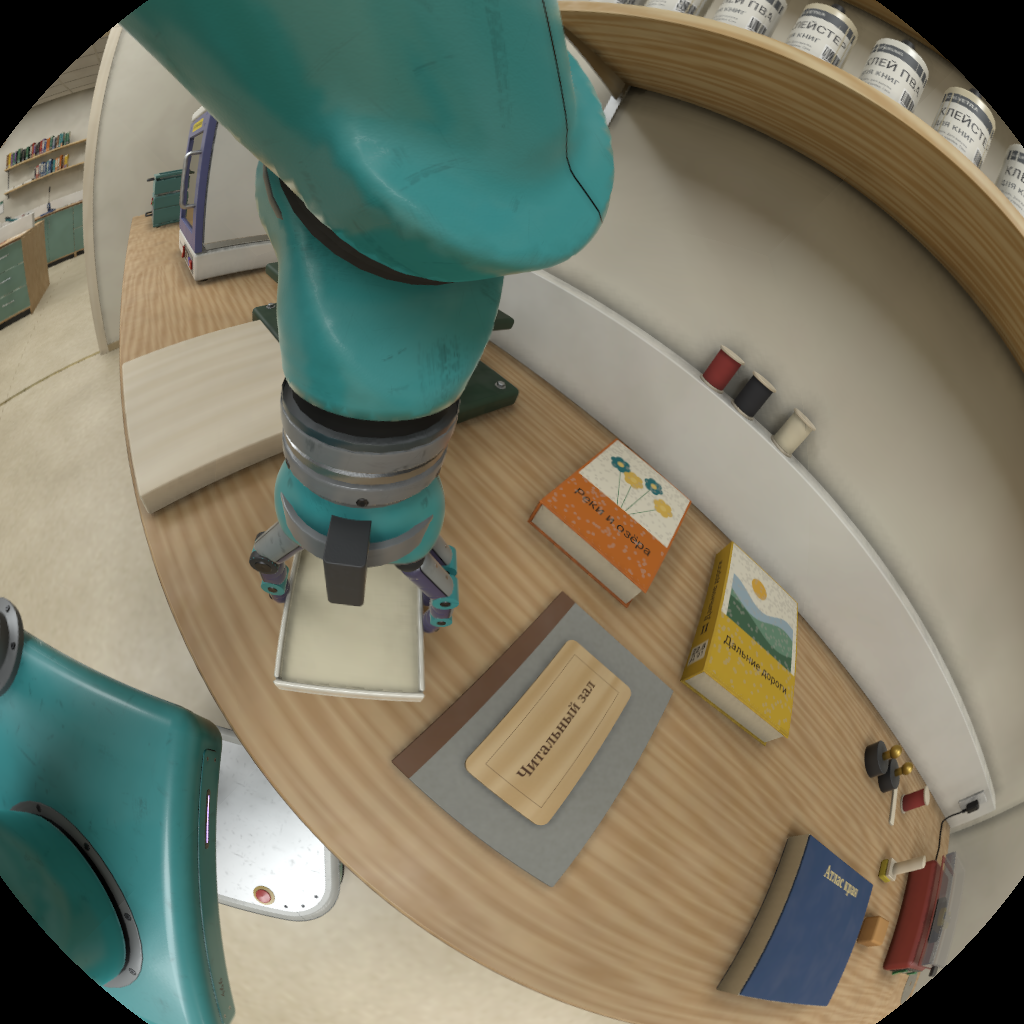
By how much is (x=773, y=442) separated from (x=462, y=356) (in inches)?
20.70

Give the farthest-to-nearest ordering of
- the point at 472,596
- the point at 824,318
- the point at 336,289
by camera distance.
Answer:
1. the point at 824,318
2. the point at 472,596
3. the point at 336,289

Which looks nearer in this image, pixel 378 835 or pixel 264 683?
pixel 378 835

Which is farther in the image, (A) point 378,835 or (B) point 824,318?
(B) point 824,318

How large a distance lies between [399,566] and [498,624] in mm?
176

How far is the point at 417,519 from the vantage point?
139mm

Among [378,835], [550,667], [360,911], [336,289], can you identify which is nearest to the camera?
[336,289]

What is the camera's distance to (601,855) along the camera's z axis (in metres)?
0.207

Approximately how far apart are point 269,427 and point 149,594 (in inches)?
43.96

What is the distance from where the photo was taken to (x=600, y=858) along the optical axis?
0.672 feet

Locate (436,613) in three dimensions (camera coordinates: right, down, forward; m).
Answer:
(-0.043, 0.058, 0.209)

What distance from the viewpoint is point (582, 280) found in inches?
22.05

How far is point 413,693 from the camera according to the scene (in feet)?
0.645

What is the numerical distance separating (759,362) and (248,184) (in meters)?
1.005

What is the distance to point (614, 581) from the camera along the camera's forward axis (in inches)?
14.84

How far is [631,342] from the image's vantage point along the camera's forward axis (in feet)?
1.677

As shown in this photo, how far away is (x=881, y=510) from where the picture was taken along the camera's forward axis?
38.8cm

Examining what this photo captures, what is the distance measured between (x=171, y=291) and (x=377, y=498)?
889mm

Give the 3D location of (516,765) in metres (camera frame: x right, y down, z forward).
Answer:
(0.003, 0.186, 0.235)

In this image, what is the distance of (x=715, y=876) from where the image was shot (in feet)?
0.660

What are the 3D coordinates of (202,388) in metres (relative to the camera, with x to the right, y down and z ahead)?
(-0.356, -0.142, 0.317)

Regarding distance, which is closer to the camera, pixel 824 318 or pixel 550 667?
pixel 550 667

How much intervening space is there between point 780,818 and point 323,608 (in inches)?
20.43
